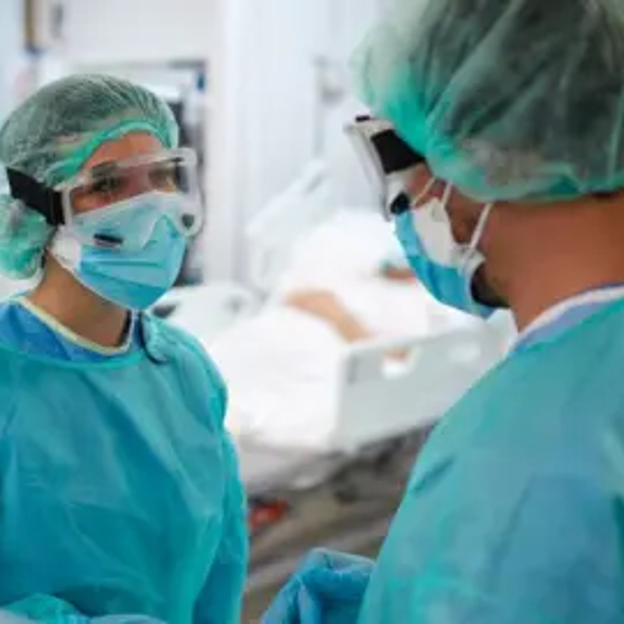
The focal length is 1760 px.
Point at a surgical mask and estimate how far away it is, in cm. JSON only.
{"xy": [125, 264], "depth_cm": 216.8}
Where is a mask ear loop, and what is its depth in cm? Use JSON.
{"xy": [472, 246], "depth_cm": 164.7}
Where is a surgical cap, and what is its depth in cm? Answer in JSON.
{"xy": [63, 153], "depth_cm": 213.0}
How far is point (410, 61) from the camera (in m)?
1.630
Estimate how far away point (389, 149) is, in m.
1.699
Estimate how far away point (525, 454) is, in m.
1.527
